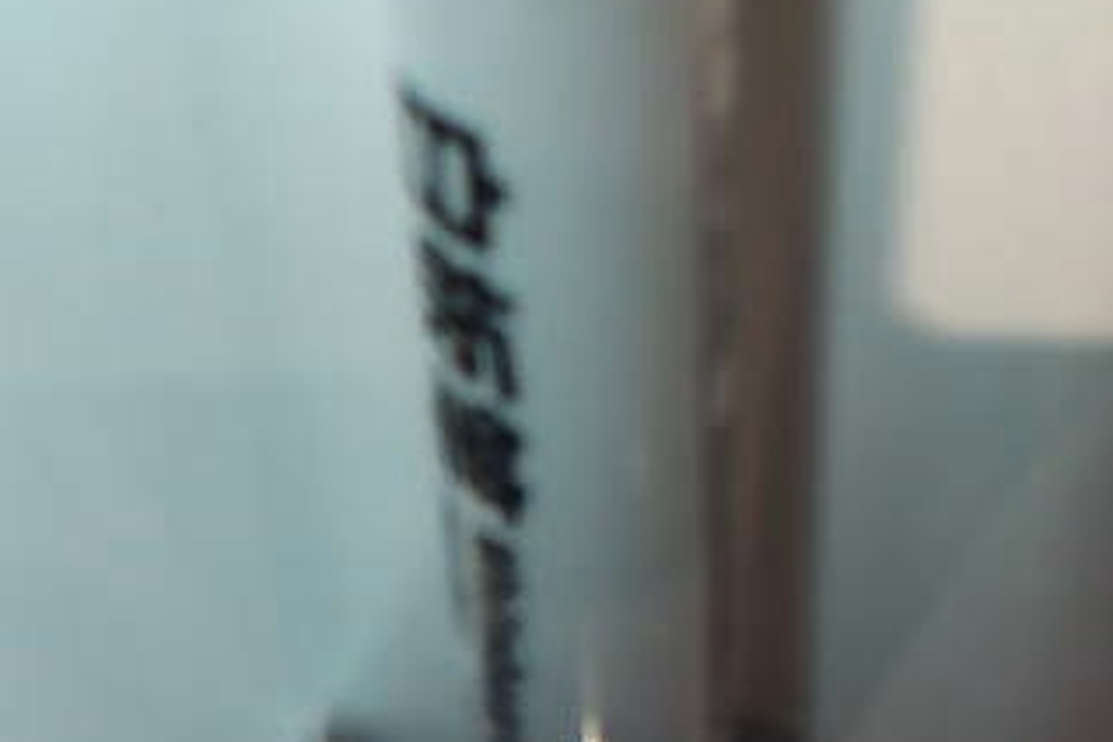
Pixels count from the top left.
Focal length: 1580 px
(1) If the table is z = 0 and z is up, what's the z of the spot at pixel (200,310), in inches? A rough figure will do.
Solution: 0 inches
